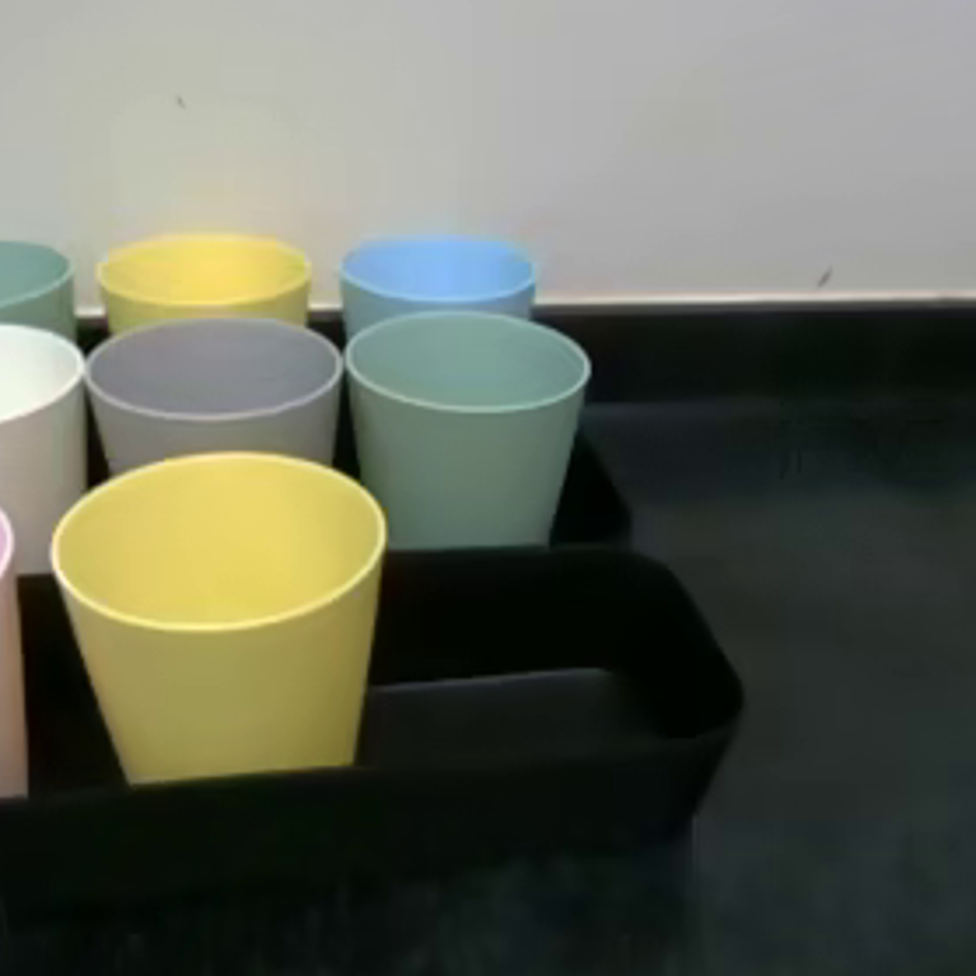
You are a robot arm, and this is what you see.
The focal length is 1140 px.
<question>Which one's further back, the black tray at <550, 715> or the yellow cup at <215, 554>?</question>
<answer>black tray</answer>
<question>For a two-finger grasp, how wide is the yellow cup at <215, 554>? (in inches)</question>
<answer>2.5</answer>
